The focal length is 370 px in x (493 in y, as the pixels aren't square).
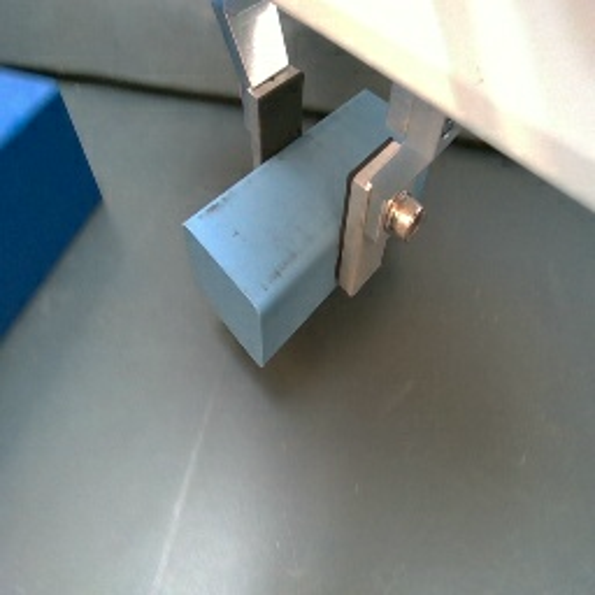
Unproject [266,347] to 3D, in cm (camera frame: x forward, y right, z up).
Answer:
(12.9, -0.9, -1.3)

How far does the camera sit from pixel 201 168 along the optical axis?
0.216 metres

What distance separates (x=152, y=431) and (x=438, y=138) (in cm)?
12.4

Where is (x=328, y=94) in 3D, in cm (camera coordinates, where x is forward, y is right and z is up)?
(22.7, 2.4, 9.7)

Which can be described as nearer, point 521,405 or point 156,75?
point 521,405

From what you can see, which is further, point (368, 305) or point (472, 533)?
point (368, 305)

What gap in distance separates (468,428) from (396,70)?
0.107m

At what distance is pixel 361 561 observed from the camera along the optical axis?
0.384 ft

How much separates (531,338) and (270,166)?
12.5 cm

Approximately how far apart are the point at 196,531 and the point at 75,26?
0.886 feet

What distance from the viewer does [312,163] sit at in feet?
0.497

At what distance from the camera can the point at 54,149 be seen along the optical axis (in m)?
0.168

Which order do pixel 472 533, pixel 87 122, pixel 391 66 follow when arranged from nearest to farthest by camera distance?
pixel 391 66 < pixel 472 533 < pixel 87 122

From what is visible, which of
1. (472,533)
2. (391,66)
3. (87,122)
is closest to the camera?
(391,66)

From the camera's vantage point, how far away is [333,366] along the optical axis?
15.1cm

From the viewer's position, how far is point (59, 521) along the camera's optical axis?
4.87 inches

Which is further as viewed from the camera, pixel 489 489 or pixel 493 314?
pixel 493 314

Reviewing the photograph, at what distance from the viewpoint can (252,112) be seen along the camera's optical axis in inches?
5.65

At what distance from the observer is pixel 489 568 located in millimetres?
116

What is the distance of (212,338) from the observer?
15.8 centimetres

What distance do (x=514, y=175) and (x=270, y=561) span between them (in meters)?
0.203

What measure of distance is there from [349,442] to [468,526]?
0.044 meters

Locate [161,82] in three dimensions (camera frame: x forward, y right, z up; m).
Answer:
(0.249, -0.089, 0.113)
